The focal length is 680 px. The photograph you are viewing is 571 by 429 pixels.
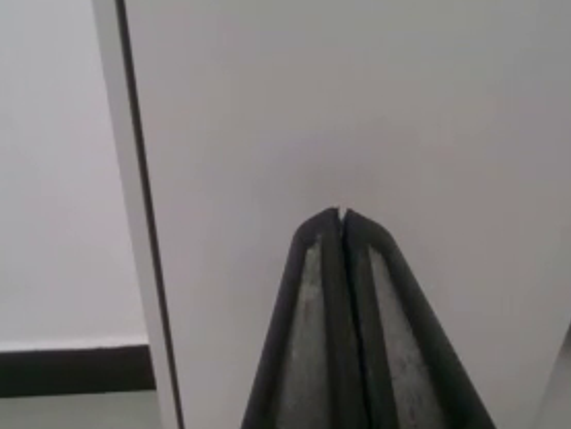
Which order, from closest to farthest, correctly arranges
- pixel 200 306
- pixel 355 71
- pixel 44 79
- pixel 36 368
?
pixel 355 71 → pixel 200 306 → pixel 44 79 → pixel 36 368

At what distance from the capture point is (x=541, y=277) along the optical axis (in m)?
0.35

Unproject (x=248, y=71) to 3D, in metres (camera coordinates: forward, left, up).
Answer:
(0.264, 0.014, 0.054)

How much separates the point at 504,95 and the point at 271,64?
0.326 feet

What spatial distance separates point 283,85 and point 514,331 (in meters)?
0.20

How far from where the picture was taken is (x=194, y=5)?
24.7 cm

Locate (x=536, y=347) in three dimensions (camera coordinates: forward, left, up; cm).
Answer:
(38.2, -14.4, -7.6)

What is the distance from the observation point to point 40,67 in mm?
535

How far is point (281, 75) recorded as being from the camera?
26.7 cm

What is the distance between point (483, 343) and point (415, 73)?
0.17m

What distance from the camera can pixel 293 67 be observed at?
0.27 meters

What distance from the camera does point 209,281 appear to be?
0.32 meters

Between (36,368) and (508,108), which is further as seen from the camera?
(36,368)

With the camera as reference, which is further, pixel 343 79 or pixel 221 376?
pixel 221 376

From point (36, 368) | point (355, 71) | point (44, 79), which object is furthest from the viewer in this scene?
point (36, 368)

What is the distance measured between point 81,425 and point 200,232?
48.2 centimetres

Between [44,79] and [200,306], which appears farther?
[44,79]

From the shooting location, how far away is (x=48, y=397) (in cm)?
72.7

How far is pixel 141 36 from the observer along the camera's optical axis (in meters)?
0.25

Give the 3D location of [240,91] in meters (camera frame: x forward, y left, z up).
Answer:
(0.269, 0.018, 0.047)

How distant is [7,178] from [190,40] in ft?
1.29

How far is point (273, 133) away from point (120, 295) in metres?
0.44

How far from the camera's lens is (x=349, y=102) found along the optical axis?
27.7 centimetres
